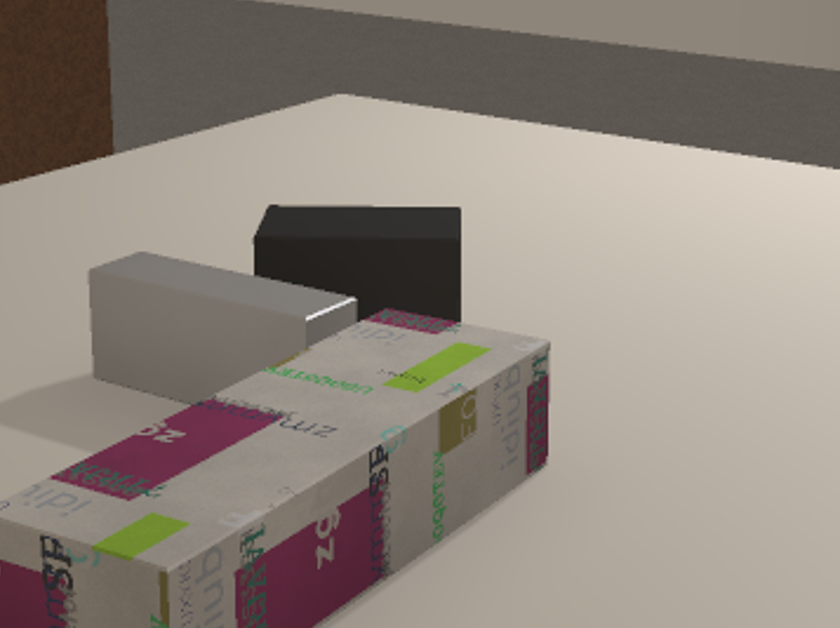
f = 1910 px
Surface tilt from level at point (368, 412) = 0°
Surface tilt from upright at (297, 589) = 0°
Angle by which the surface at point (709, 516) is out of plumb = 90°
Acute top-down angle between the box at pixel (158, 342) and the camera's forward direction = 56°
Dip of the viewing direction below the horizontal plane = 18°
